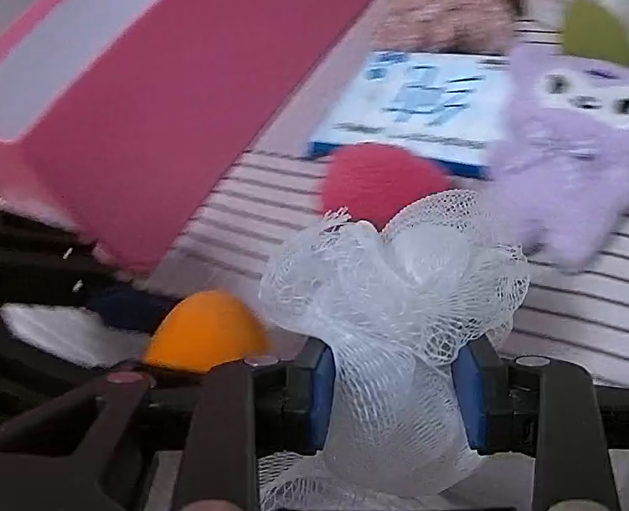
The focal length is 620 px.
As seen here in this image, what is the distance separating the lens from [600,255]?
0.220 meters

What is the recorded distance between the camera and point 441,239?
130 millimetres

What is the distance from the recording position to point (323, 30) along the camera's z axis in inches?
15.57

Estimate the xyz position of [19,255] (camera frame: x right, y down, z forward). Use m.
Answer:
(-0.109, 0.002, 0.212)

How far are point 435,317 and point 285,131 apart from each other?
0.256m

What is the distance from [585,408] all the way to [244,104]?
0.314 m

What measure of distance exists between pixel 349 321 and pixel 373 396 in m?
0.016

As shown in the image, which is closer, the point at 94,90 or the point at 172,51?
the point at 94,90

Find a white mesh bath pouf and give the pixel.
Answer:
(396, 286)

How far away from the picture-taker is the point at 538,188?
0.220 m

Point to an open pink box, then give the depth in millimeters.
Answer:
(170,43), 312 millimeters

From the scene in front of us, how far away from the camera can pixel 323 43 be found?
398 mm

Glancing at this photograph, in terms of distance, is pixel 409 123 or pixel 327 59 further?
pixel 327 59

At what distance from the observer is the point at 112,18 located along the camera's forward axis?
1.594 ft

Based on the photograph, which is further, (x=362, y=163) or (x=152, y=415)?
(x=362, y=163)

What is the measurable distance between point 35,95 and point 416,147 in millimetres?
329

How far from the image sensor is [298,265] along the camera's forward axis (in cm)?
13.8

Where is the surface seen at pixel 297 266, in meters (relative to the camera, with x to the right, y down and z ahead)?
(-0.004, 0.003, 0.138)

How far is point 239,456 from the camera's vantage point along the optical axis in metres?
0.073
